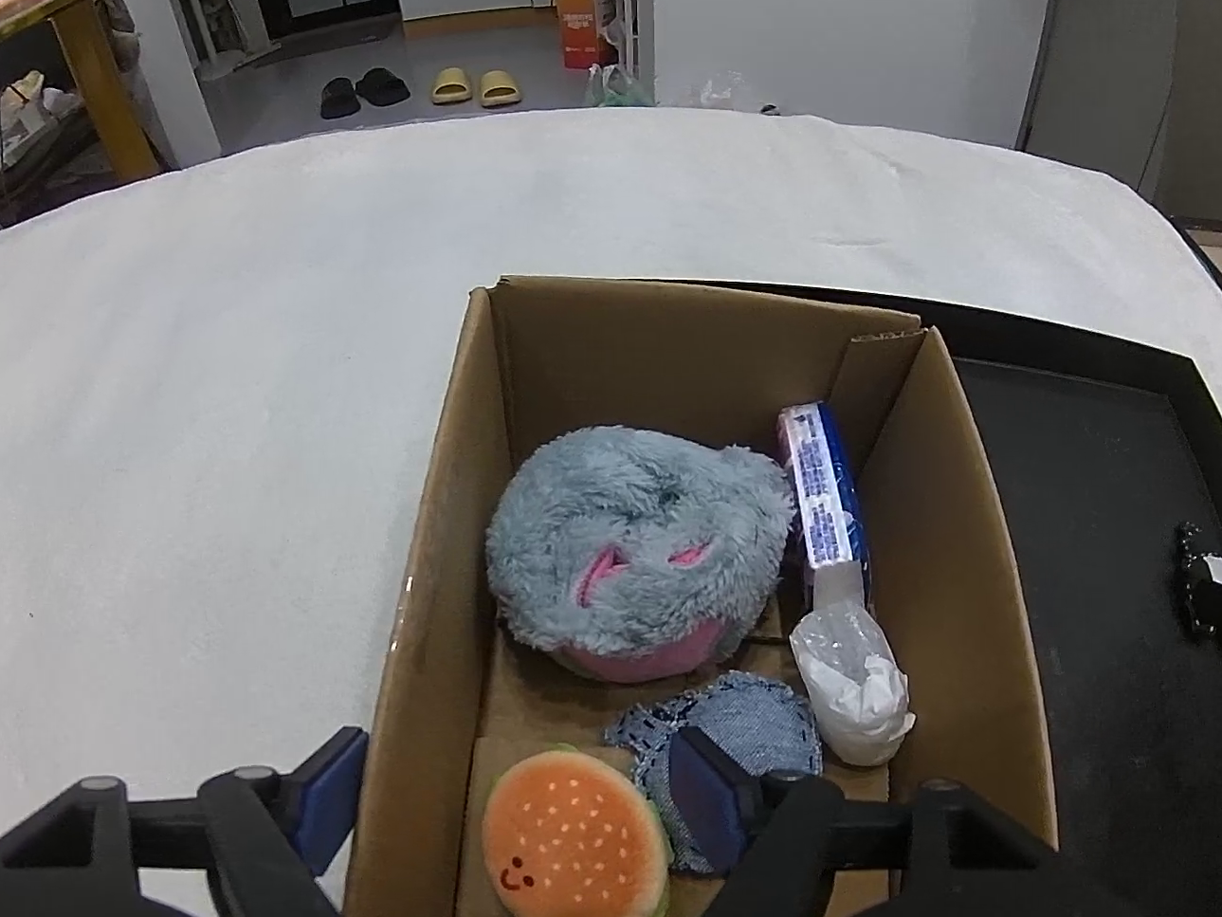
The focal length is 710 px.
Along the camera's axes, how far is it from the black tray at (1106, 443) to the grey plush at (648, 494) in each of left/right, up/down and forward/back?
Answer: left 28.0 cm, down 4.5 cm, back 7.4 cm
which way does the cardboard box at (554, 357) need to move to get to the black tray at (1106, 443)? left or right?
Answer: right
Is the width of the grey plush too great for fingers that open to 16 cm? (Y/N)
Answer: N
